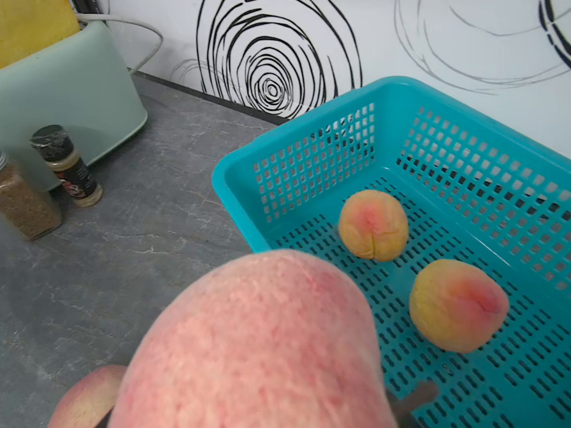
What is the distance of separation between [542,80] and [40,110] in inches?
23.02

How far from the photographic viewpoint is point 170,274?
360 millimetres

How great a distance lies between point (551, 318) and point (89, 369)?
1.431ft

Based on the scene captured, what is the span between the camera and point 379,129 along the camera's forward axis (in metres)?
0.399

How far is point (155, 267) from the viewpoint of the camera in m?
0.365

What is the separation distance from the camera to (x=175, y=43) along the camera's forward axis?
22.95 inches

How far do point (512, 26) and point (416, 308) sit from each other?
0.957 ft

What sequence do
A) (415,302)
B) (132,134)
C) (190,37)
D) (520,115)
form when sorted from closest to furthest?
1. (415,302)
2. (520,115)
3. (132,134)
4. (190,37)

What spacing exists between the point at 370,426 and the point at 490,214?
348 millimetres

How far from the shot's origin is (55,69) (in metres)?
0.361

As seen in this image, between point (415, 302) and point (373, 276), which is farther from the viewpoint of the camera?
point (373, 276)

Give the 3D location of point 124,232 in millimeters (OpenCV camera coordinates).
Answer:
(-212, 22, 397)

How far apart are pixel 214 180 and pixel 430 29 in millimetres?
306

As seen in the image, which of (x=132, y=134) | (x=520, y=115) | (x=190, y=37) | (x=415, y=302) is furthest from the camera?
(x=190, y=37)

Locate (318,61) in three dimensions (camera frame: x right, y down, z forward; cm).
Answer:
(4.7, -21.5, 47.0)

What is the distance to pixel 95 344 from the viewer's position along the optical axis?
0.316m

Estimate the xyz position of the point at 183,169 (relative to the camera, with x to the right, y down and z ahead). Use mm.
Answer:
(-154, -63, 458)

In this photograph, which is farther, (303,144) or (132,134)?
(132,134)

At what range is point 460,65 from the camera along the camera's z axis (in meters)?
0.386

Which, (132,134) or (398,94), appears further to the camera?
(132,134)

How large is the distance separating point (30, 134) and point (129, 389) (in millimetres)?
436

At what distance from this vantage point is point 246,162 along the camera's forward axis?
1.051ft

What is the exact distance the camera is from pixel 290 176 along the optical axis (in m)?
0.360
